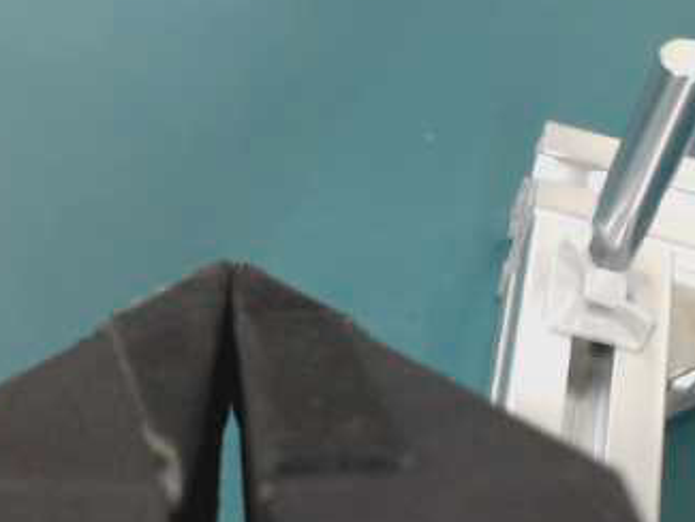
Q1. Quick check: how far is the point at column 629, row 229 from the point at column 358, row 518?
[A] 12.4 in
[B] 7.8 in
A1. B

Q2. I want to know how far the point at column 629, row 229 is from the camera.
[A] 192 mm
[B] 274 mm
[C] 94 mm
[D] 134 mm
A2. B

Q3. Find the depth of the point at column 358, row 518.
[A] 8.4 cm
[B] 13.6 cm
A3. A

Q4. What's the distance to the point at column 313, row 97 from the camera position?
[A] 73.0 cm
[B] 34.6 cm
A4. B

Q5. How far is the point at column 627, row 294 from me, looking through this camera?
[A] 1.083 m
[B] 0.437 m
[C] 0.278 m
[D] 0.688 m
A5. C

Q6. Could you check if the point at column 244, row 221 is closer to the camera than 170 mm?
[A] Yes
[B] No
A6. B

